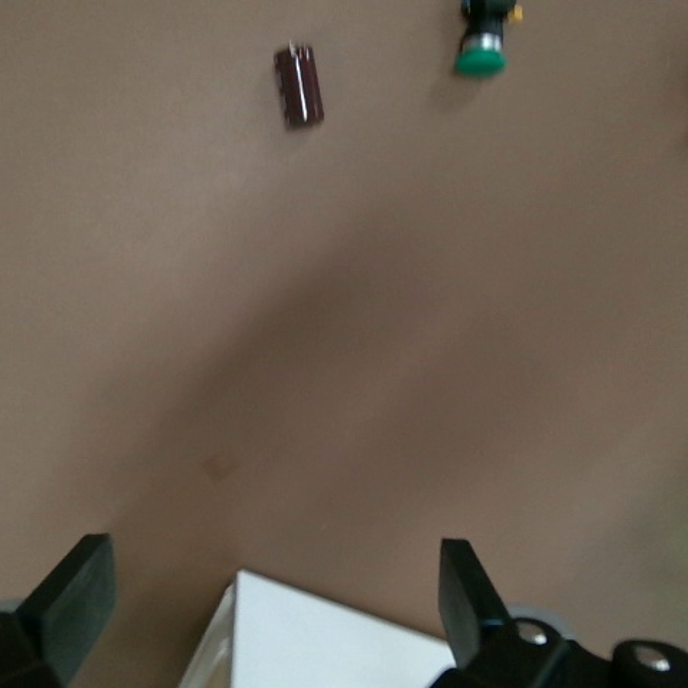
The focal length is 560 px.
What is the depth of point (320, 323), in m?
0.476
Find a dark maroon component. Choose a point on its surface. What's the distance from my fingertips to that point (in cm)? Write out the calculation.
Where the fingertips would meet: at (281, 548), depth ≈ 16.4 cm
Dark maroon component: at (295, 68), depth ≈ 40.0 cm
Ahead = object depth − fingertip depth = 40.0 − 16.4 = 23.6 cm
Right of the fingertips ≈ -0.5 cm
Down from the fingertips ≈ -26.1 cm
Straight-line distance = √(ahead² + right² + down²) = √(23.6² + (-0.5)² + (-26.1)²) = 35.2 cm
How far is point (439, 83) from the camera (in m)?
0.440
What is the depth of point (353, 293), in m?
0.473
